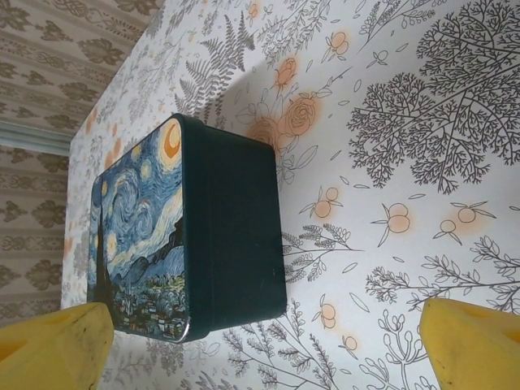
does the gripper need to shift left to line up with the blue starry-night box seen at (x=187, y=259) yes
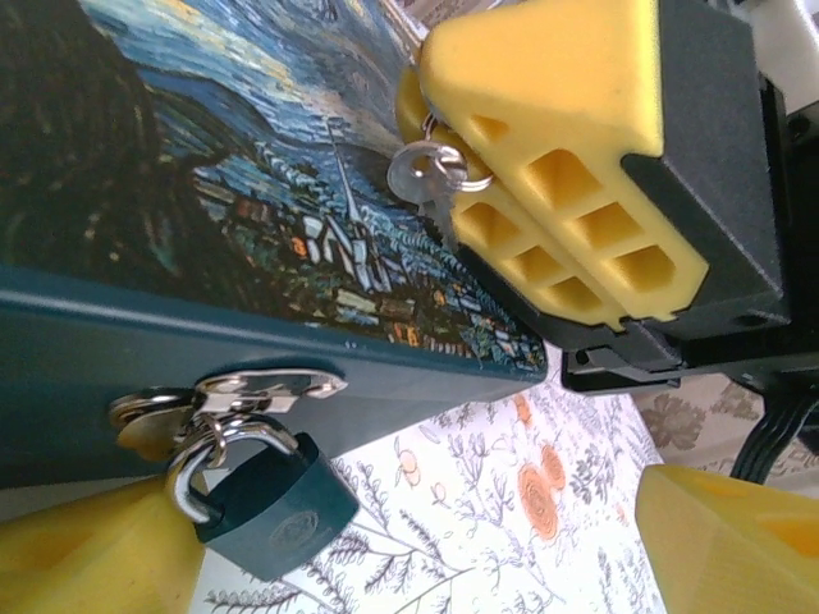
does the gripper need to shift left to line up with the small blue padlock yes
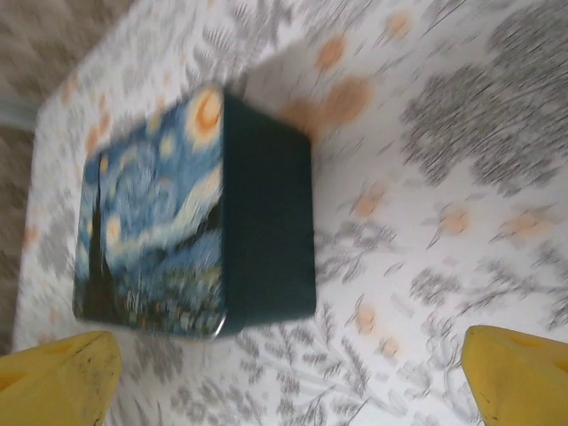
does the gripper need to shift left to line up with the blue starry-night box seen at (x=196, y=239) yes
